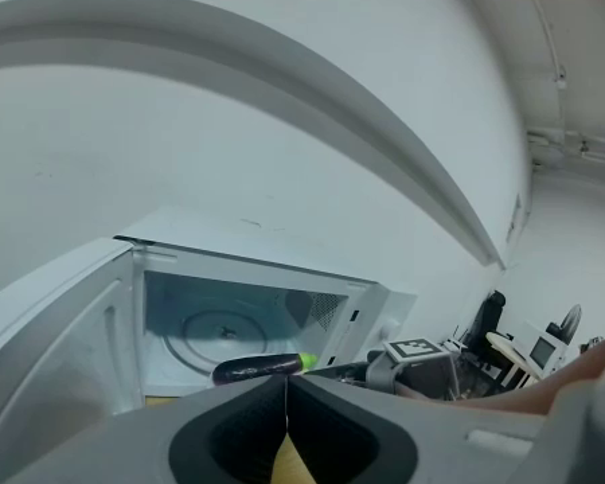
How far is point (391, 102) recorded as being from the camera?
598 millimetres

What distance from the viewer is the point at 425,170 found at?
3.048ft

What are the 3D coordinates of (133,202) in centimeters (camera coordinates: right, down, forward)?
(-46.3, -12.9, 46.5)

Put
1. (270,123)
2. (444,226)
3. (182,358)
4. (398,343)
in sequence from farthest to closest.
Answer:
1. (444,226)
2. (270,123)
3. (182,358)
4. (398,343)

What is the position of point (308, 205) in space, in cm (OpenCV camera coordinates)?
(2.2, -13.3, 73.4)

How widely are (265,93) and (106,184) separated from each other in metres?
0.53

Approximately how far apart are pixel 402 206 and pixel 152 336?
109.0 cm

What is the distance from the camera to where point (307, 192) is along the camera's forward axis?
72.0cm

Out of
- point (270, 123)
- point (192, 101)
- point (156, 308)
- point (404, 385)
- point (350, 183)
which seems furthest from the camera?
point (350, 183)

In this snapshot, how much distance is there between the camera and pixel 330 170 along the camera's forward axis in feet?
2.44

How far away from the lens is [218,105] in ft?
1.71

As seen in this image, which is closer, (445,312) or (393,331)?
(393,331)

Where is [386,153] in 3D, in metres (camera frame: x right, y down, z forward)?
(0.365, -0.391, 0.853)

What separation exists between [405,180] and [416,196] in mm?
130

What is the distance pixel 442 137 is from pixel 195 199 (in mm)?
987

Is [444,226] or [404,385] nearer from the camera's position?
[404,385]

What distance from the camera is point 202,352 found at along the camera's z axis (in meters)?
0.30

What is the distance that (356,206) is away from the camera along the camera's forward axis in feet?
2.75

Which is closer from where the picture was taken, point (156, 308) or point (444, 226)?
point (156, 308)

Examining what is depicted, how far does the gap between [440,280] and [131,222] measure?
1.83 meters

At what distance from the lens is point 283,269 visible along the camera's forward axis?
0.23 metres

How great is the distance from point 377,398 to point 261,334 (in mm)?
389

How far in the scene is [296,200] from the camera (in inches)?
27.90
